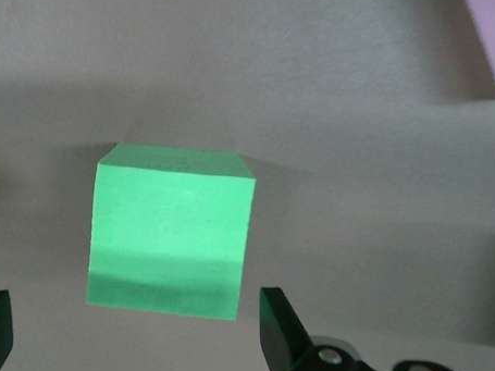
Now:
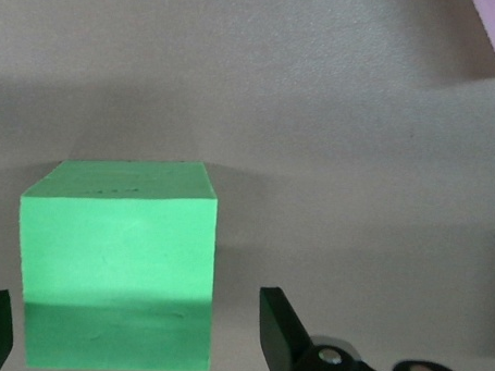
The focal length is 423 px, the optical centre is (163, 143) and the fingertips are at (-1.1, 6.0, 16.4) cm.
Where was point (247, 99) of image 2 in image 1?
[279, 103]
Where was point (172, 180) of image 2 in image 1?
[215, 163]
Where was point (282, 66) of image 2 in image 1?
[311, 77]
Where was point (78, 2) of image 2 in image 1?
[143, 10]
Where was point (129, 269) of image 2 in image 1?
[179, 230]
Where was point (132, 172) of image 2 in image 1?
[180, 155]
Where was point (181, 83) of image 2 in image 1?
[223, 85]
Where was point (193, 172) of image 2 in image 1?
[231, 159]
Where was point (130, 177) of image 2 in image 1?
[180, 159]
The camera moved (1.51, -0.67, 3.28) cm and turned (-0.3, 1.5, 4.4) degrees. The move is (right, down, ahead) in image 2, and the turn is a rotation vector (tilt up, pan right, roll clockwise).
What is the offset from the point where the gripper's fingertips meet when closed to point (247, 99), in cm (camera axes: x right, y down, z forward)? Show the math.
Match in image 1: (279, 103)
Lens distortion: small
With the camera's turn undone = (279, 103) rotated by (0.3, -1.5, -4.4) degrees = (264, 93)
Shift in x = 264 - 247 = 17 px
Pixels from centre = 264 - 163 = 101 px
Depth = (focal length * move right - pixels from centre * move ahead) / shift = (423 * 1.51 - 101 * 3.28) / 17 = (638.73 - 331.28) / 17 = 307.45 / 17 = 18.1 cm
Right of the camera = (x - centre x) * depth / focal length = (247 - 163) * 18.1 / 423 = 3.6 cm
Down from the camera = (y - centre y) * depth / focal length = (99 - 143) * 18.1 / 423 = -1.9 cm
From the fingertips = (right, down, depth) - fingertips = (3.6, -1.9, 18.1) - (-1.1, 6.0, 16.4) = (4.7, -7.9, 1.7) cm
If I closed now, would that point be between the fingertips? no
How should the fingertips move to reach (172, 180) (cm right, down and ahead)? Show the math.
Match in image 1: (215, 163)
Lens distortion: small
With the camera's turn undone = (215, 163) rotated by (0.3, -1.5, -4.4) degrees = (205, 157)
Shift in x = 205 - 172 = 33 px
Pixels from centre = 205 - 163 = 42 px
Depth = (focal length * move right - pixels from centre * move ahead) / shift = (423 * 1.51 - 42 * 3.28) / 33 = (638.73 - 137.76) / 33 = 500.97 / 33 = 15.2 cm
Right of the camera = (x - centre x) * depth / focal length = (172 - 163) * 15.2 / 423 = 0.3 cm
Down from the camera = (y - centre y) * depth / focal length = (180 - 143) * 15.2 / 423 = 1.3 cm
From the fingertips = (right, down, depth) - fingertips = (0.3, 1.3, 15.2) - (-1.1, 6.0, 16.4) = (1.4, -4.7, -1.2) cm
If I closed now, would that point be between the fingertips? no
